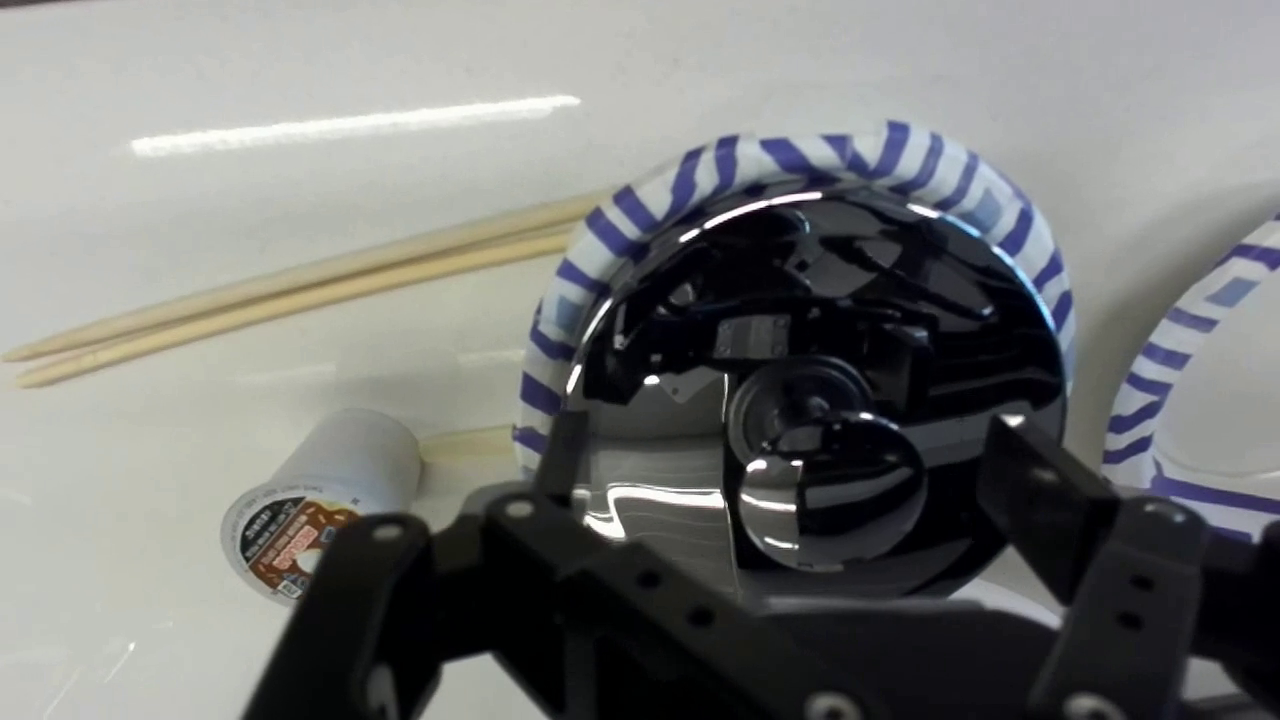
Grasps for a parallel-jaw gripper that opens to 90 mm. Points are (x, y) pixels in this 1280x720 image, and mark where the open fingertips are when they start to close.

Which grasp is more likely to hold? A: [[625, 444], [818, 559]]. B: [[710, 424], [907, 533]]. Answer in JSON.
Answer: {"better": "B", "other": "slips"}

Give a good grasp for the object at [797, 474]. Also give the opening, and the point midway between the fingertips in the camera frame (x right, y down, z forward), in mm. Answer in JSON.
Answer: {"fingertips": [[696, 449], [921, 521]], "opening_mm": 62, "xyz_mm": [42, 31, 184]}

